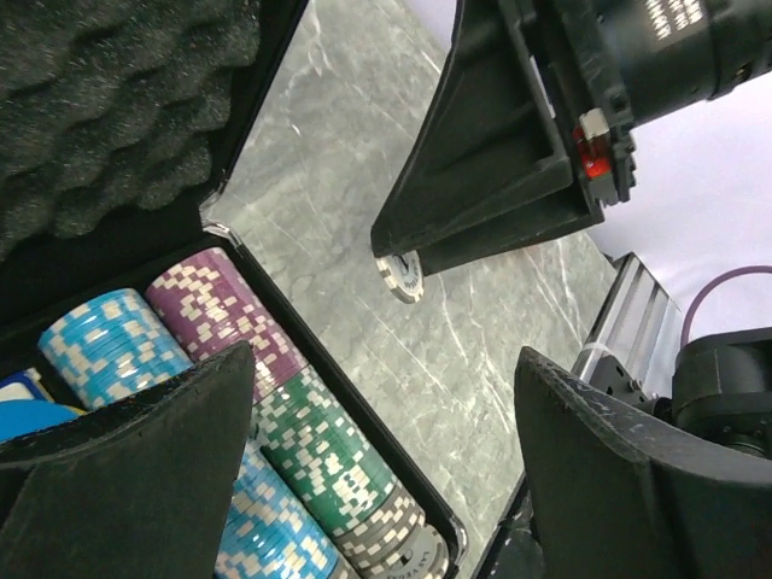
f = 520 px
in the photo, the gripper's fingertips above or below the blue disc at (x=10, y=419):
above
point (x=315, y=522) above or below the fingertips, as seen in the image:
below
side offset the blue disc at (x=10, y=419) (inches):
4.8 to the left
